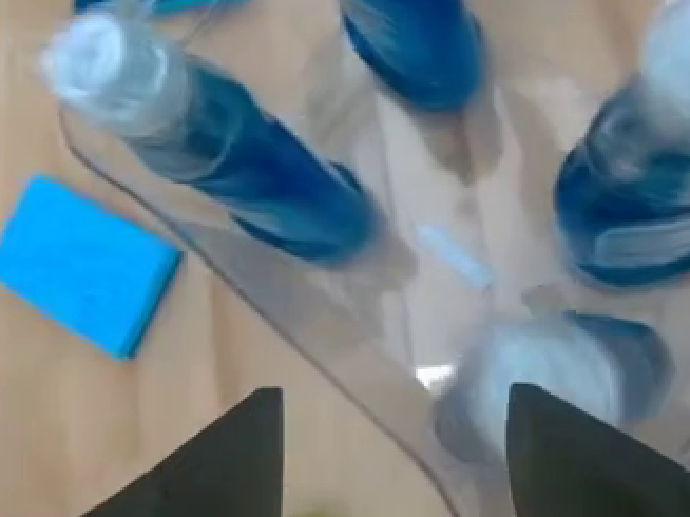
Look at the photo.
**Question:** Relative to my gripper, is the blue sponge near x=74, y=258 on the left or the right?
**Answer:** left

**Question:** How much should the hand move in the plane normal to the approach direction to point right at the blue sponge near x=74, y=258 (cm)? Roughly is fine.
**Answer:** 15 cm left, 5 cm down

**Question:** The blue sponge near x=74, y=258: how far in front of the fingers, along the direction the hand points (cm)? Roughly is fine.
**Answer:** 25 cm

